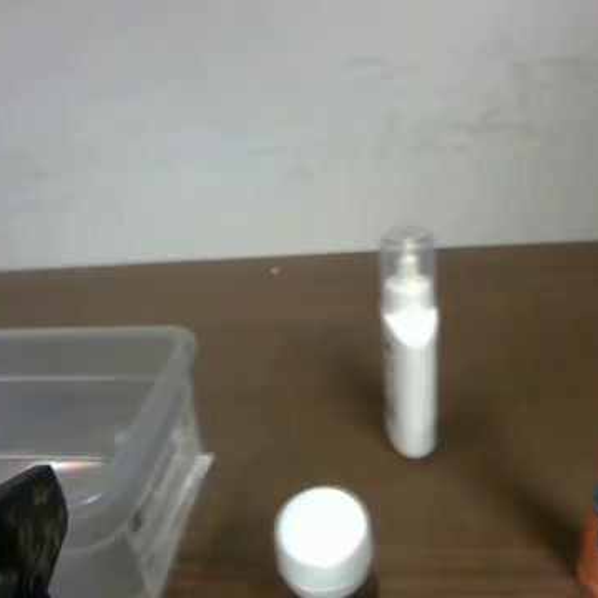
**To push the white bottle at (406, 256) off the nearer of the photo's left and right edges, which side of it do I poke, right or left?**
left

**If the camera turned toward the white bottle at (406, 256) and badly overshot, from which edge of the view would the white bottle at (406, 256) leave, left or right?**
left

